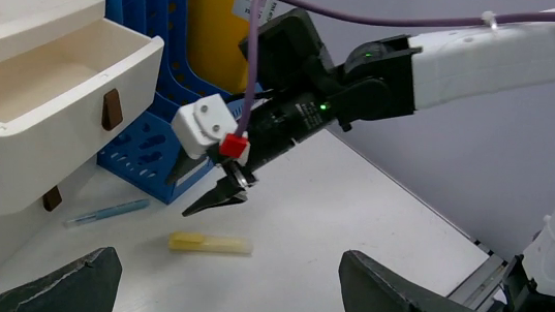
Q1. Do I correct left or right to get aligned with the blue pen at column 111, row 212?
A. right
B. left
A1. B.

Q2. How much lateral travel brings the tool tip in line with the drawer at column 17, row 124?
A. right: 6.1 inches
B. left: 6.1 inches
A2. B.

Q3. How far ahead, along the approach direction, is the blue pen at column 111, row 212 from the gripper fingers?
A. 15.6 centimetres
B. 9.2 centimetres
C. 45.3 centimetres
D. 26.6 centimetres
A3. D.

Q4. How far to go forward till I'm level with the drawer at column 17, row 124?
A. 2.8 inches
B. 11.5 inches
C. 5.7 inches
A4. C.

